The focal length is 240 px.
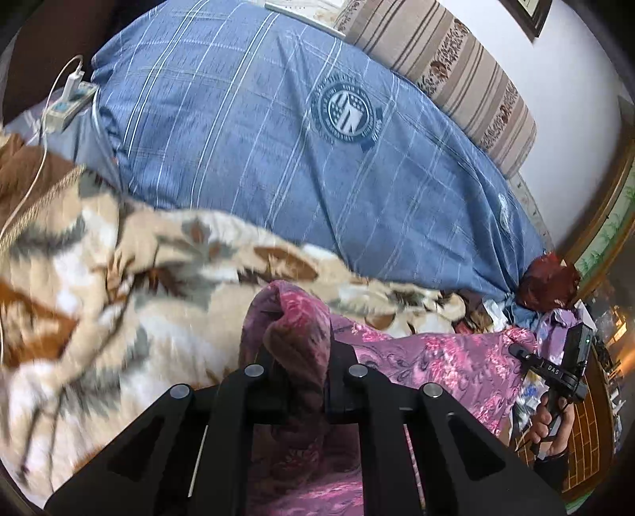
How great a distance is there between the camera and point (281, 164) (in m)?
0.40

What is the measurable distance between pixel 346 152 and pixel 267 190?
161 mm

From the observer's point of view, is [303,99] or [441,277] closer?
[303,99]

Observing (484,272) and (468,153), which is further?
(484,272)

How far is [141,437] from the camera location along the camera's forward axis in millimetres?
44

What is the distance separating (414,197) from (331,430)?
50.6cm

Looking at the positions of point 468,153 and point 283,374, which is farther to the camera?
point 468,153

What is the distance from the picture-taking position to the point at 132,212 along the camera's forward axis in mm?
307

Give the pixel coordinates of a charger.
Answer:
[73,82]

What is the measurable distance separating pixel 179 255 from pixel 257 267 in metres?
0.12

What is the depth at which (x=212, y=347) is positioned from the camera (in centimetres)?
26.0

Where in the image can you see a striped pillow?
[456,67]

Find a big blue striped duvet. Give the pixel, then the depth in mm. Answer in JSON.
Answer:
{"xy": [277, 131], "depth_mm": 379}

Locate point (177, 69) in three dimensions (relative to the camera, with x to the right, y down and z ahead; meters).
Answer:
(-0.220, -0.328, 0.280)

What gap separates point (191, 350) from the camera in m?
0.24

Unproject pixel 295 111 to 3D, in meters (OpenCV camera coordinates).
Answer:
(-0.018, -0.258, 0.370)

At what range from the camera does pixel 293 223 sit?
17.66 inches

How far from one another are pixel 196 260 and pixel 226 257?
0.166ft

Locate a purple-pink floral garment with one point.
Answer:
(444, 357)

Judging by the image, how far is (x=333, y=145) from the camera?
40.8 cm

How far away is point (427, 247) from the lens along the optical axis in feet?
1.75
